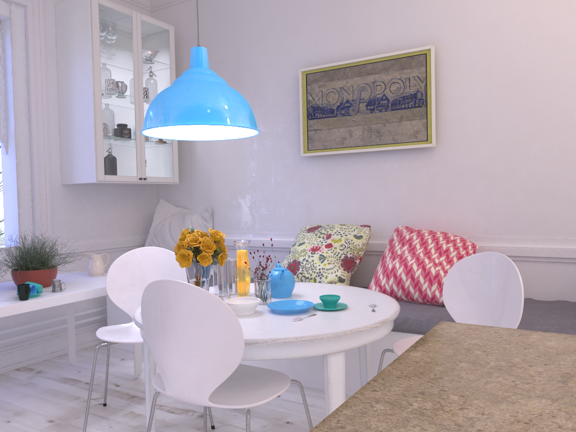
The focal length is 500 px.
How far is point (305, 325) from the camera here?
5.91 ft

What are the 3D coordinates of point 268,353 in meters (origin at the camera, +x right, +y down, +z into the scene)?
(-0.06, 0.46, 1.66)

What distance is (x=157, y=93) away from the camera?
157 inches

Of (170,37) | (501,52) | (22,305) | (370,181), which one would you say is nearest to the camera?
(22,305)

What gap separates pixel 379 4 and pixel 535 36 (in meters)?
1.01

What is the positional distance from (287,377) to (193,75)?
1.38 metres

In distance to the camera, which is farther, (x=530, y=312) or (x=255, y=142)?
(x=255, y=142)

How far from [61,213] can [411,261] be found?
100 inches

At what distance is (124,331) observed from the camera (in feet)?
8.37

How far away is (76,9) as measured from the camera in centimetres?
352

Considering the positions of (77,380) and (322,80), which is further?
(322,80)

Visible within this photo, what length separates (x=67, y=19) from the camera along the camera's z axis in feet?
11.7

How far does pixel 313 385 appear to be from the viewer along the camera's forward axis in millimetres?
2866

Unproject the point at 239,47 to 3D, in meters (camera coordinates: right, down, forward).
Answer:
(-0.39, -1.34, 3.96)

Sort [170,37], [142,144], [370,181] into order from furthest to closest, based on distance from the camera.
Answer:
[170,37], [142,144], [370,181]

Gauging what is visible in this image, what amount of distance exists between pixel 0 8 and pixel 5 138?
34.1 inches

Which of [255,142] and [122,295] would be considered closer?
[122,295]

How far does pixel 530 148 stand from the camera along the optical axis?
290 centimetres

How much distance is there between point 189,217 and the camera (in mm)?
4224

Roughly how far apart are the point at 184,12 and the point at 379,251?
2623 mm

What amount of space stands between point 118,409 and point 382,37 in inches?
109

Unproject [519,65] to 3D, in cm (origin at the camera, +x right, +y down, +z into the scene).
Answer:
(135, -88, 291)

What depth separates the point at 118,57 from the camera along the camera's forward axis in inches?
144
